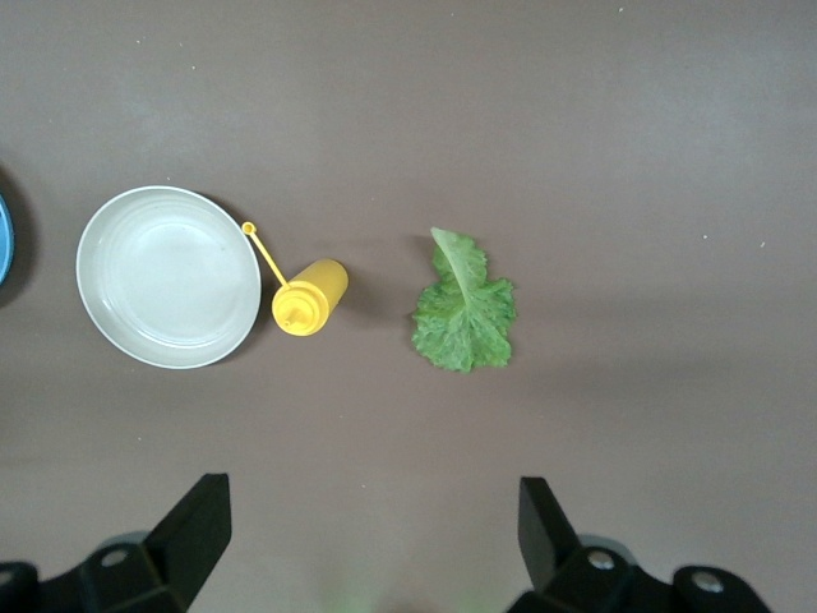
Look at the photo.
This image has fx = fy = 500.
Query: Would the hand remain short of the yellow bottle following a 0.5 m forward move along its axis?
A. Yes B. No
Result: B. No
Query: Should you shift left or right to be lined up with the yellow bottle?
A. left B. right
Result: A. left
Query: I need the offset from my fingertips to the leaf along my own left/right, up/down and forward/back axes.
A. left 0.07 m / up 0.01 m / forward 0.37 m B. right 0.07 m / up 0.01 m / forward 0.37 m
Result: B. right 0.07 m / up 0.01 m / forward 0.37 m
